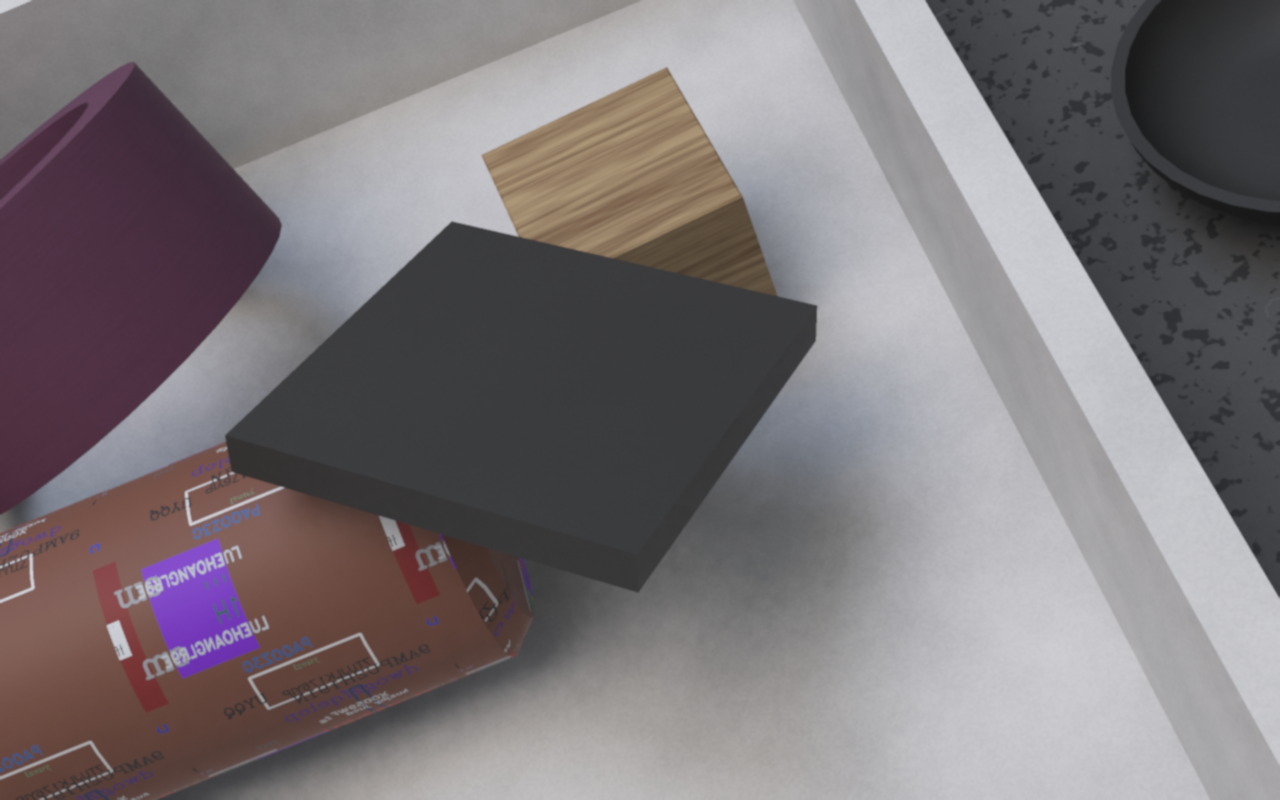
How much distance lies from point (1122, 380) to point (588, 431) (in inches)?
3.70

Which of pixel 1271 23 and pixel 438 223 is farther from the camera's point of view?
pixel 438 223

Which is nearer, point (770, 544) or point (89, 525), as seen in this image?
point (89, 525)

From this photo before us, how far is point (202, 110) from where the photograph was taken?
513mm

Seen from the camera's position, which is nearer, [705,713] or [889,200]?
[705,713]

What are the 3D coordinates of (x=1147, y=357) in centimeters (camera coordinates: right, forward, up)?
(10.8, 41.9, 0.9)

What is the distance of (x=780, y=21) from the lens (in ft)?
1.658

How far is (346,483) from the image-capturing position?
349mm

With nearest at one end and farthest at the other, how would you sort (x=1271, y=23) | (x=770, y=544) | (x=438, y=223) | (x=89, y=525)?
(x=89, y=525)
(x=770, y=544)
(x=1271, y=23)
(x=438, y=223)

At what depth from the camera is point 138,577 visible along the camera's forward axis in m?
0.374

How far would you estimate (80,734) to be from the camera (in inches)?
14.77

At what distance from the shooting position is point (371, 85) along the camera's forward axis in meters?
0.522

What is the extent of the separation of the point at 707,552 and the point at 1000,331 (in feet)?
0.262

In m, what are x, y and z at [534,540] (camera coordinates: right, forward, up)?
(-0.018, 0.336, -0.024)

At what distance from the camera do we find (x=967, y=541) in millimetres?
401

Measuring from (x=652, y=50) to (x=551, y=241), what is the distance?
113 mm

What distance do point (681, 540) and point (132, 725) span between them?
0.119 metres

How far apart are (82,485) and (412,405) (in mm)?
149

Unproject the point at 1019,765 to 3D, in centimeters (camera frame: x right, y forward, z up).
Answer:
(7.1, 37.0, -6.8)

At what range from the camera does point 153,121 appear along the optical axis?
1.397 ft

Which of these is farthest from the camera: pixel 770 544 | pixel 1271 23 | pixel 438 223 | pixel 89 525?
pixel 438 223

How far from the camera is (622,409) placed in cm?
36.0

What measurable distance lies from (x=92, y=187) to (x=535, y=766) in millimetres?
149
